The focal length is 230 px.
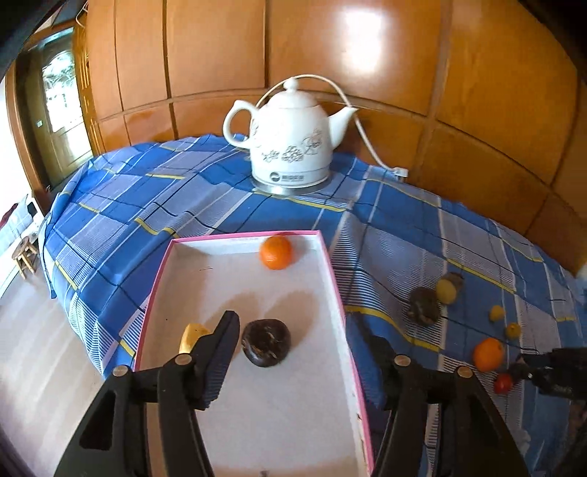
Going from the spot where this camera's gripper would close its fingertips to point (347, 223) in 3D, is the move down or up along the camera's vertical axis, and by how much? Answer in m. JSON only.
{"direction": "up", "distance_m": 0.081}

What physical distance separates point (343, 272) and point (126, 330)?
0.267m

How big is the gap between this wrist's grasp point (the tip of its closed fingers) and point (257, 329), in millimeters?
70

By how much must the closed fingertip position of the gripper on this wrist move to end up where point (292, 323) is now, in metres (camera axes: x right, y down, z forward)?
(0.001, 0.033, 0.088)

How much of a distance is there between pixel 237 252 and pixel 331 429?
22.5 cm

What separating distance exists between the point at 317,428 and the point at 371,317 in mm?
118

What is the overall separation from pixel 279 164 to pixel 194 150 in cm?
37.2

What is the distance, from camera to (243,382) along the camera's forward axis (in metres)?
0.176

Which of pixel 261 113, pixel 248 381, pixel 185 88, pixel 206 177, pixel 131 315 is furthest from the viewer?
pixel 185 88

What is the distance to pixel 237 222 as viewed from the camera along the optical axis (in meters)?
0.330

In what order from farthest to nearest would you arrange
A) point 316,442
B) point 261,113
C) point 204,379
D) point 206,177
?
point 206,177 > point 261,113 > point 316,442 > point 204,379

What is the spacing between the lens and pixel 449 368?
0.589 ft

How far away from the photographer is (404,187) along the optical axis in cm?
43.0

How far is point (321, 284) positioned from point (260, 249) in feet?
0.264

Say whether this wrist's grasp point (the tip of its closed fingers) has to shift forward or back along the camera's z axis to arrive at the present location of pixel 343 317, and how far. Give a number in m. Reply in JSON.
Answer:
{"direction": "forward", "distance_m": 0.064}

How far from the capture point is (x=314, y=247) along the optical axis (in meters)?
0.277

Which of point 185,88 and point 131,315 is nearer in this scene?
point 131,315

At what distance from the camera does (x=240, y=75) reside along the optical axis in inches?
17.17

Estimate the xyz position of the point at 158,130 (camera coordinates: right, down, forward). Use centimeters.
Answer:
(-51.9, -48.6, 66.2)

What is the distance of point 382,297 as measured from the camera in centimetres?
22.7

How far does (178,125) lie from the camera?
620 mm

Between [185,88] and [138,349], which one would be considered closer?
[138,349]

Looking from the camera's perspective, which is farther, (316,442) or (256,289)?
(256,289)

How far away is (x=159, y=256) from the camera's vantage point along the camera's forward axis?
0.861 feet

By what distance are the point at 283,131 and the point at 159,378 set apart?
346 mm

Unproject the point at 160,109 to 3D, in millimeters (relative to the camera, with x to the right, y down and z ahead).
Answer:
(-480, -532, 588)

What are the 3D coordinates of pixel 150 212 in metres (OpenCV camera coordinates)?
(-0.243, -0.075, 0.327)
